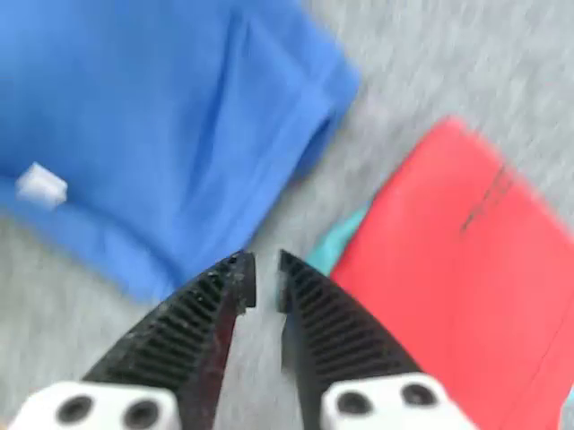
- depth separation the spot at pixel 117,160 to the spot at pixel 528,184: 63 mm
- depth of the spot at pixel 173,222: 219 mm
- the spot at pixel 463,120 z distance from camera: 249 mm
